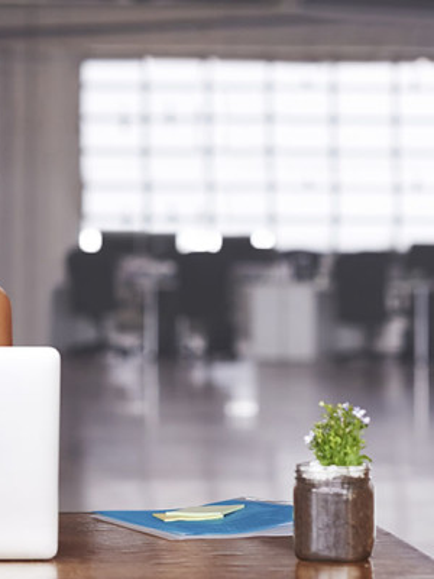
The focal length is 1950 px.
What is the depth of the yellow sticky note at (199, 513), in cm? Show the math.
Edge pixels: (153, 514), (243, 508)
Physical size ~ 10.8 cm
Size in the image = sqrt((243 - 153)**2 + (514 - 508)**2) = 90 px
Depth = focal length * physical size / size in the image = 1950 * 10.8 / 90 = 234.0 cm
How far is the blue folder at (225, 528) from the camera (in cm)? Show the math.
Edge pixels: (93, 516), (293, 510)
Physical size ~ 23.5 cm
Size in the image = sqrt((293 - 93)**2 + (516 - 510)**2) = 200 px
Depth = focal length * physical size / size in the image = 1950 * 23.5 / 200 = 229.1 cm
